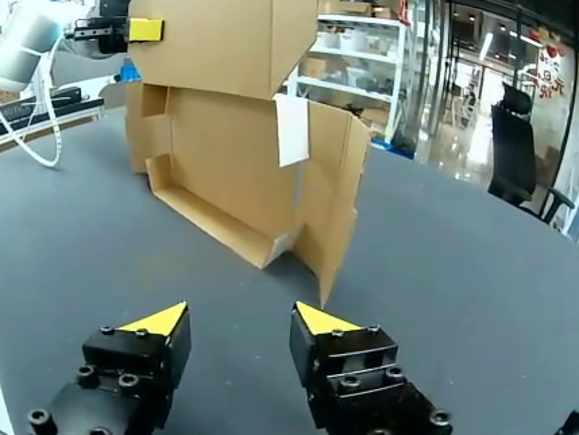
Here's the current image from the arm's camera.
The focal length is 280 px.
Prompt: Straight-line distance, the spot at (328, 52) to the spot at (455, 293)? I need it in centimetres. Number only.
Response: 282

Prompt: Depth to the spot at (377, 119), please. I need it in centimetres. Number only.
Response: 259

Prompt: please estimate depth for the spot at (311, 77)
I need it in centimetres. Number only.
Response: 279

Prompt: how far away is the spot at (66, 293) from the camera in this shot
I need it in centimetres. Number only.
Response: 17

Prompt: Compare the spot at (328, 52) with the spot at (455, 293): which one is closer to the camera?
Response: spot at (455, 293)

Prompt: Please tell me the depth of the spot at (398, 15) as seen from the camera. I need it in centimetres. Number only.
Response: 190

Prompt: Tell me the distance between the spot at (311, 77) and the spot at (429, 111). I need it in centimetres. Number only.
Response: 130

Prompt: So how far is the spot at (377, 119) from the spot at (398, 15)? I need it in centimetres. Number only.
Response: 105

